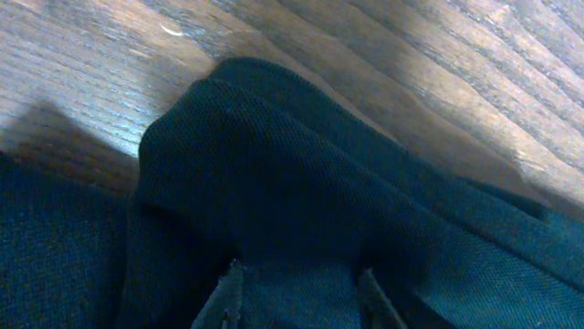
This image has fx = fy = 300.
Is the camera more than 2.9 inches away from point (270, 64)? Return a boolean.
true
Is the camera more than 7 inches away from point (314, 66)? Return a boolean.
false
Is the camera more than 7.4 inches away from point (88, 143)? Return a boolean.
false
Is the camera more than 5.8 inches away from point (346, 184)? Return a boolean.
false
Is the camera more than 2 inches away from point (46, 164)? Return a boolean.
true
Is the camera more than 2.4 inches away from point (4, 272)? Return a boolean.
true
